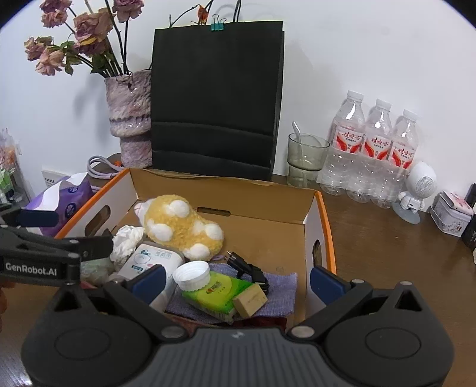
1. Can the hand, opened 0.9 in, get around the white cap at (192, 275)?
Nope
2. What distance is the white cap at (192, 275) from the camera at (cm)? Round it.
The camera is 23 cm from the white cap at (192, 275).
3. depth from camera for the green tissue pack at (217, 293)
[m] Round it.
About 0.21 m.
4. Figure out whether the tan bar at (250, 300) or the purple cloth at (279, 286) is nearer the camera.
The nearer one is the tan bar.
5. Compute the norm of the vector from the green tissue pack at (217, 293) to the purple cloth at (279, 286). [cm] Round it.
My estimate is 8 cm.
